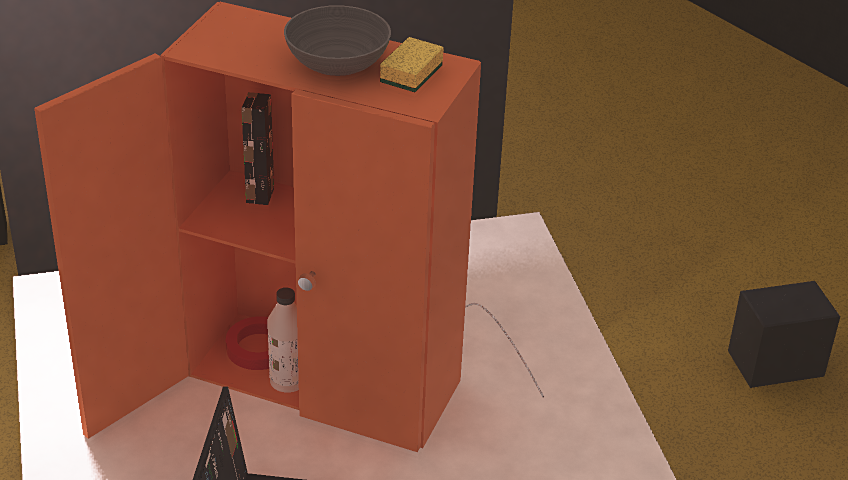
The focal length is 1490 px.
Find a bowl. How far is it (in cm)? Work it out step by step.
Location: (337, 39)
Opposite edges: (286, 40), (388, 40)
Span in the image = 388 - 286 = 102 px
True span: about 14.7 cm
Depth = focal length * true span / span in the image = 1490 * 14.7 / 102 = 214.7 cm
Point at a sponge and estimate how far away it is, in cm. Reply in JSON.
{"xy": [411, 64], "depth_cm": 211.2}
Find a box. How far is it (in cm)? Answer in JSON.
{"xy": [258, 148], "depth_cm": 235.0}
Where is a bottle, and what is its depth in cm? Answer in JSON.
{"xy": [283, 342], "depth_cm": 245.5}
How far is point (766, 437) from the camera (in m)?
3.629
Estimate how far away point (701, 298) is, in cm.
404.3
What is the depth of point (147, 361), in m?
2.452
